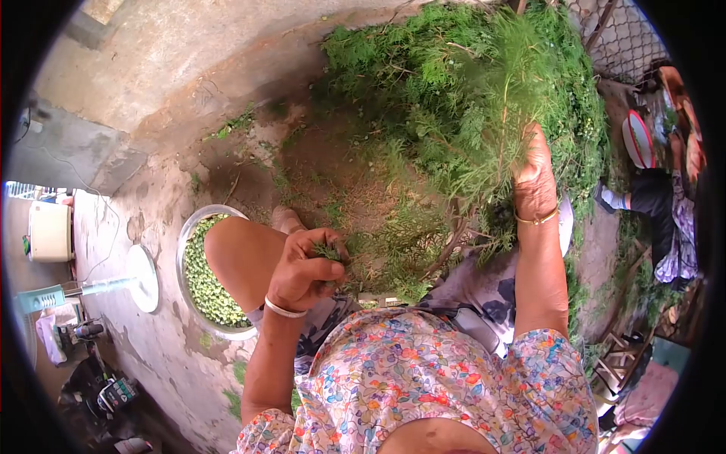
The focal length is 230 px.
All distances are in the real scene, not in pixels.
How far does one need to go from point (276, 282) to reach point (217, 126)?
2.930ft

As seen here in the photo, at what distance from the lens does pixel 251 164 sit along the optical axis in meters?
0.80

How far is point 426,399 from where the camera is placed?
184 mm

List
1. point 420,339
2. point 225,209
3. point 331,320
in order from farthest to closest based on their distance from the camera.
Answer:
point 225,209 → point 331,320 → point 420,339

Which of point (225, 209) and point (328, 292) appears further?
point (225, 209)

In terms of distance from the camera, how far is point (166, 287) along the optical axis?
0.84 metres

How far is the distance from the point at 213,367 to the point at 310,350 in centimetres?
87.9

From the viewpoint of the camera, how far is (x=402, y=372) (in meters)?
0.23

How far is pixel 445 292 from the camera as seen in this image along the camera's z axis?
0.40 m

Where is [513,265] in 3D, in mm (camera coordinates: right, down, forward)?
(227, 58, 282)

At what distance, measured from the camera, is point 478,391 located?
17.6 cm

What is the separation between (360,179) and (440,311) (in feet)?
1.64

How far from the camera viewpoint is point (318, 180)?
0.76 meters

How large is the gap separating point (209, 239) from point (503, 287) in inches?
18.22

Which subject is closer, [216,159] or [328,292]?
[328,292]

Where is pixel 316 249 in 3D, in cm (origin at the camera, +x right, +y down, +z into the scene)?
(-4.8, 2.7, 26.5)

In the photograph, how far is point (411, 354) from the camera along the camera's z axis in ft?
0.84

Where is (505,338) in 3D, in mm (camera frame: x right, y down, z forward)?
(241, 184, 292)

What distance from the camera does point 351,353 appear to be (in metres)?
0.26

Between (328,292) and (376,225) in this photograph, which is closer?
(328,292)

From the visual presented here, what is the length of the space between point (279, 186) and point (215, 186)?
308 mm

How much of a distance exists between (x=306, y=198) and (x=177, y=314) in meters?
0.90

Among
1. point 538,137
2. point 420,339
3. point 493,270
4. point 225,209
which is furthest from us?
point 225,209
